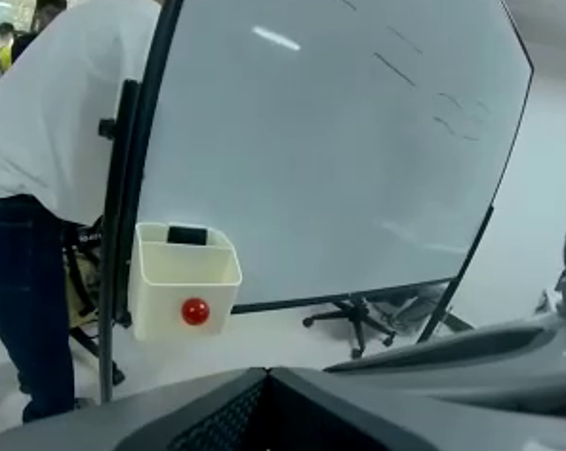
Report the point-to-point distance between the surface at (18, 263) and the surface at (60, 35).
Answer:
approximately 18.3 in
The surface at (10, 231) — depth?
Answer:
approximately 16.7 in
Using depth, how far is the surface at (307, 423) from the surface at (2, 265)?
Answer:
approximately 27.1 in
